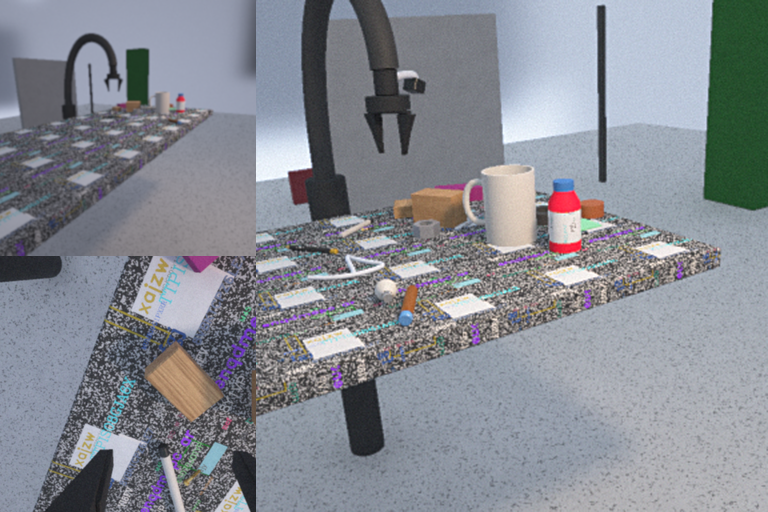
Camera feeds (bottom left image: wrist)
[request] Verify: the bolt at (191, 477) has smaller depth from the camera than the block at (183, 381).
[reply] no
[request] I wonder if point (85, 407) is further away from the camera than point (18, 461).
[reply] no
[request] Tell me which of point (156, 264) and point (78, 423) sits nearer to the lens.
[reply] point (156, 264)
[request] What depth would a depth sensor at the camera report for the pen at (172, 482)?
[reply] around 253 mm
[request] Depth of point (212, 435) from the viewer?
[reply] around 240 mm
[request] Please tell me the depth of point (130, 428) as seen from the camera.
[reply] around 244 mm
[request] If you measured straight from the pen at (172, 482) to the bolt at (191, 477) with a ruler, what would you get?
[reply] around 19 mm
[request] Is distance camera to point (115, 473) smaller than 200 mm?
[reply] no
